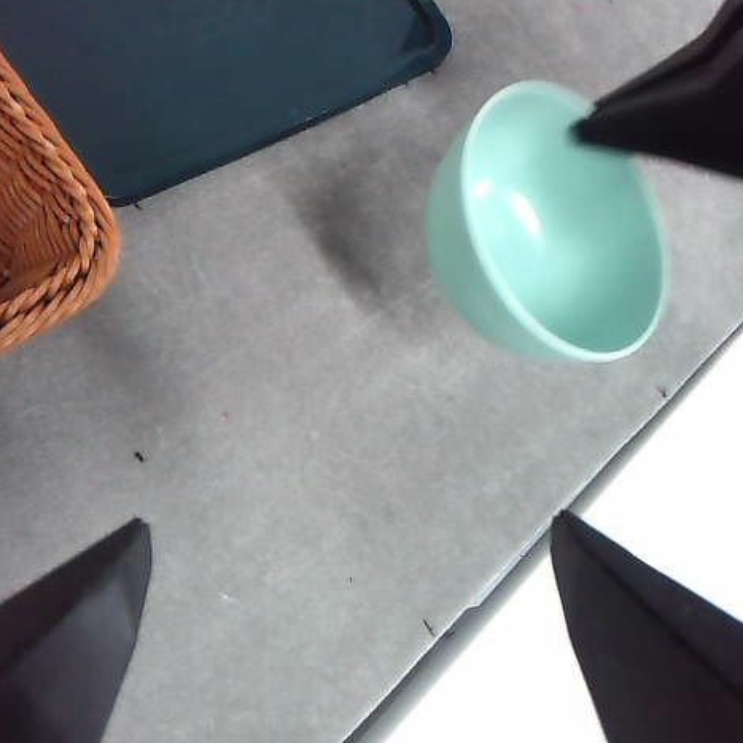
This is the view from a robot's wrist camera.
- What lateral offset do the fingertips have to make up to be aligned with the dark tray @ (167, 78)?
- Estimate: 9.7 centimetres left.
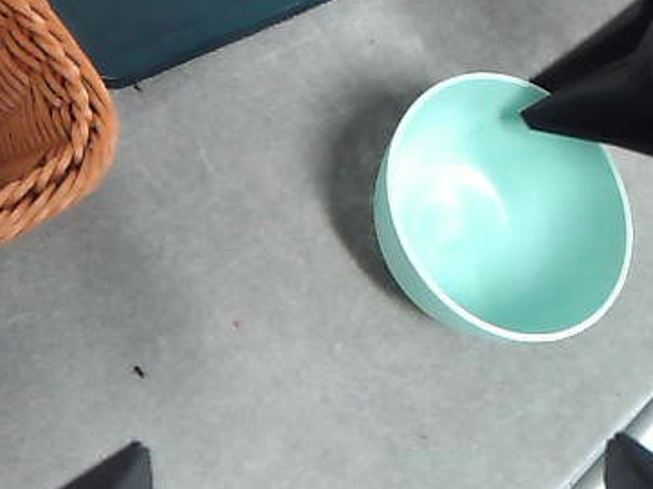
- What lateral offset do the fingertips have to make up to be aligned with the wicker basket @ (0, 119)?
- Estimate: 13.9 centimetres left.
